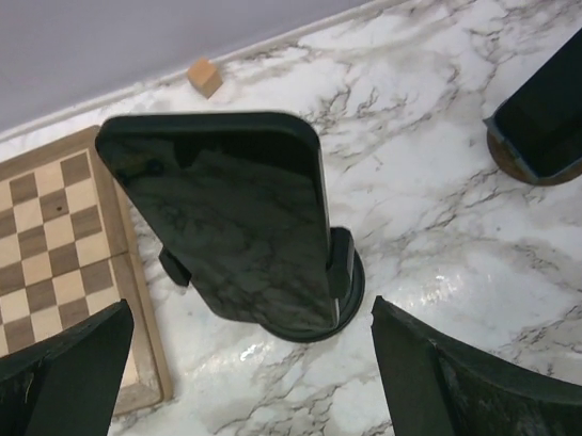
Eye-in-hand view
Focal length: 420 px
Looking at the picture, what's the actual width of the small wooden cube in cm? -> 3.3
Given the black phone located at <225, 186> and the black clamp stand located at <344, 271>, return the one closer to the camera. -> black phone
